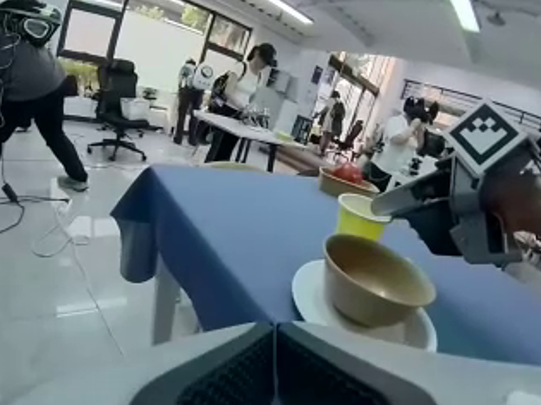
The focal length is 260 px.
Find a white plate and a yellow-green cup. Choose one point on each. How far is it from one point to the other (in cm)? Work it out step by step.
White plate: at (416, 332), depth ~ 22.0 cm
Yellow-green cup: at (370, 229), depth ~ 31.9 cm
Difference in the image plane ~ 9.4 cm
Depth difference = 31.9 - 22.0 = 9.9 cm
Distance = sqrt(difference in the image plane**2 + depth difference**2) = sqrt(9.4**2 + 9.9**2) = 13.7 cm
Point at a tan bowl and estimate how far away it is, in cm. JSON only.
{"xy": [363, 299], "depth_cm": 20.2}
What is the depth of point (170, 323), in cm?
57.2
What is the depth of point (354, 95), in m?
5.177
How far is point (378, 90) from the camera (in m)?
5.105
